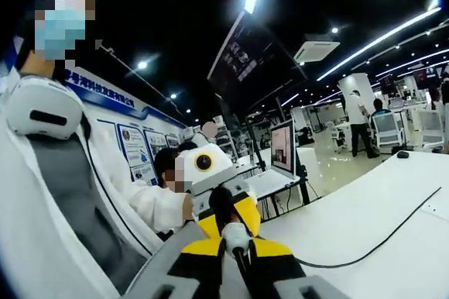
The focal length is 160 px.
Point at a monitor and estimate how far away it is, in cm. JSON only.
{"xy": [282, 132], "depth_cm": 73.9}
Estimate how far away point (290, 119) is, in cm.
63.3
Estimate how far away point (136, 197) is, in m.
0.320
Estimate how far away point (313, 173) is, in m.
2.043
